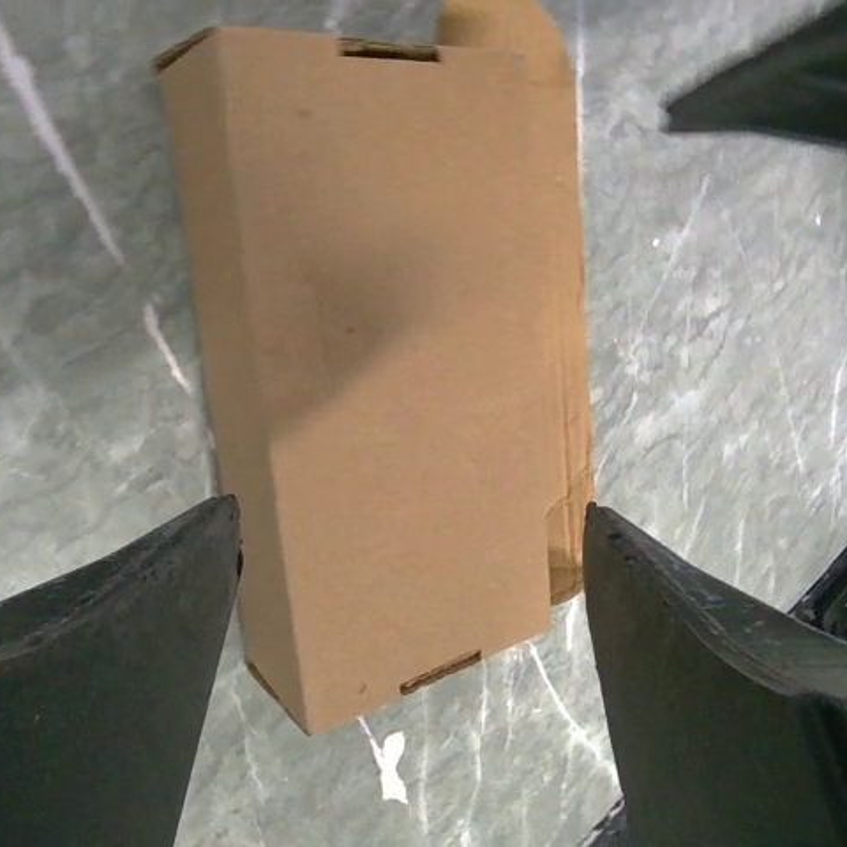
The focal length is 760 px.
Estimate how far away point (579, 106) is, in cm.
29.8
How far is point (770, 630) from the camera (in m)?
0.09
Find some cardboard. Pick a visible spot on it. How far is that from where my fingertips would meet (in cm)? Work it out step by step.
Where the fingertips would meet: pixel (409, 517), depth: about 14.9 cm
Cardboard: pixel (373, 247), depth: about 19.7 cm
Forward = object depth - fingertip depth = 19.7 - 14.9 = 4.8 cm
Right of the fingertips: about -1.1 cm
Down from the fingertips: about -6.4 cm
Straight-line distance = sqrt(forward^2 + right^2 + down^2) = sqrt(4.8^2 + (-1.1)^2 + (-6.4)^2) = 8.1 cm
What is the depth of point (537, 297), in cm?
23.2
